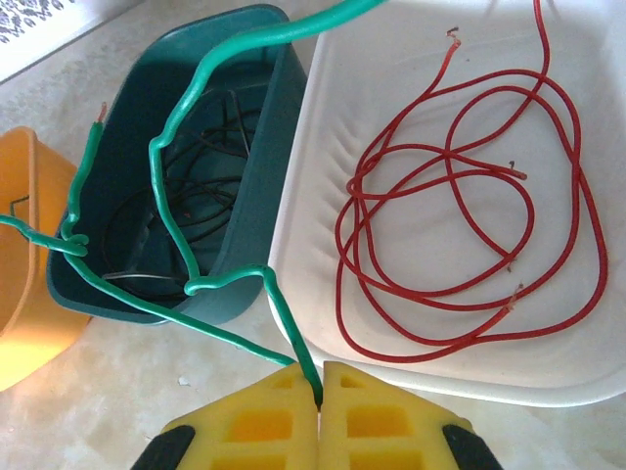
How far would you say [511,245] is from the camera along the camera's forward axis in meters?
0.21

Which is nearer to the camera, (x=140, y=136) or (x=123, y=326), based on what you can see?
(x=123, y=326)

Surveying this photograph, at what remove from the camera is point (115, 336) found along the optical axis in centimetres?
30.9

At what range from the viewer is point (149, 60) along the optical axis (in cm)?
33.3

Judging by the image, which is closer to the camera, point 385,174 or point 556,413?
point 556,413

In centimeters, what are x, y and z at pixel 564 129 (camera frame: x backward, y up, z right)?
(-21.8, 6.3, 14.4)

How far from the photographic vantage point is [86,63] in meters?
0.53

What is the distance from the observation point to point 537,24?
23.7 centimetres

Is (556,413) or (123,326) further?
(123,326)

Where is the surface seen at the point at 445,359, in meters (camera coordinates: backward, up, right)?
(-0.201, -0.063, 0.070)

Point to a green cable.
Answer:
(245, 41)

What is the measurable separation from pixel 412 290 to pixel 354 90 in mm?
147

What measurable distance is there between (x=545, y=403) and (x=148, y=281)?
11.02 inches

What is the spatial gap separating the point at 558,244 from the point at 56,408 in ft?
1.24

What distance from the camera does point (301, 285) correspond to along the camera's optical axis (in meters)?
0.21

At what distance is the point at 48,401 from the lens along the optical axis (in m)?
0.31

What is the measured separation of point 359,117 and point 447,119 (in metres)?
0.06

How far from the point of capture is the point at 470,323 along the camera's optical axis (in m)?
0.20
